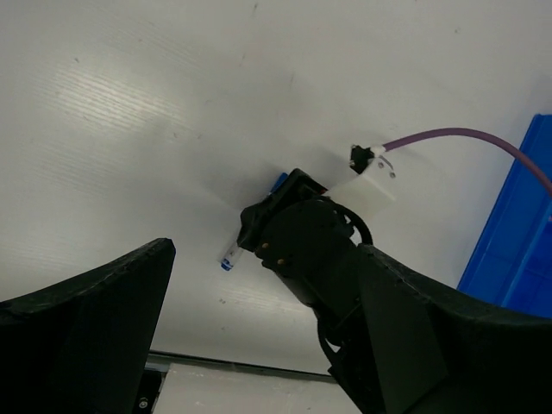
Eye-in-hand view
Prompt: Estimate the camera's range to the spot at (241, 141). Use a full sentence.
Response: Looking through the camera, the spot at (241, 141) is about 16.1 inches away.

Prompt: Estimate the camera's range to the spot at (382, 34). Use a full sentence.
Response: Looking through the camera, the spot at (382, 34) is about 17.4 inches away.

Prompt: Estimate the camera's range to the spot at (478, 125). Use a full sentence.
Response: Looking through the camera, the spot at (478, 125) is about 20.9 inches away.

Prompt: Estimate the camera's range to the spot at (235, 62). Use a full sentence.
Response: Looking through the camera, the spot at (235, 62) is about 15.2 inches away.

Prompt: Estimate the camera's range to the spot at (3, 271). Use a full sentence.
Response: Looking through the camera, the spot at (3, 271) is about 13.9 inches away.

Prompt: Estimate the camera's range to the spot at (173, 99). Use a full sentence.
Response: Looking through the camera, the spot at (173, 99) is about 14.7 inches away.

